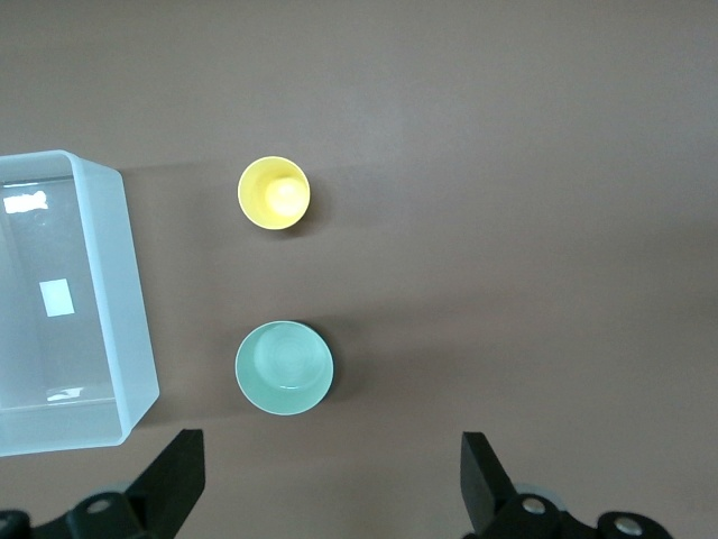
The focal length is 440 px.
Can you tell if point (687, 511) is closer to the camera than point (265, 29)?
a: Yes
b: No
b: No

Between point (307, 171) and point (93, 220), which is further from where the shot was taken?
a: point (307, 171)
b: point (93, 220)
a: point (307, 171)

Depth of point (247, 413) from the viewer?
a: 83.9 cm
b: 59.2 cm
b: 59.2 cm

Can you tell how far point (322, 139) is from the camera?
a: 25.4 cm
b: 53.3 cm
b: 53.3 cm

So how far away from us is point (57, 476) in this picture?
a: 60.7 cm
b: 13.8 cm
c: 6.6 cm
d: 29.0 cm
a: 60.7 cm

How far would I have to move to get from point (322, 139) to point (307, 171) in a straight line?
a: 4.2 cm
b: 2.0 cm
c: 1.0 cm
a: 4.2 cm

distance point (687, 511) and point (247, 413)
a: 30.6 cm
b: 63.4 cm
c: 14.8 cm
b: 63.4 cm

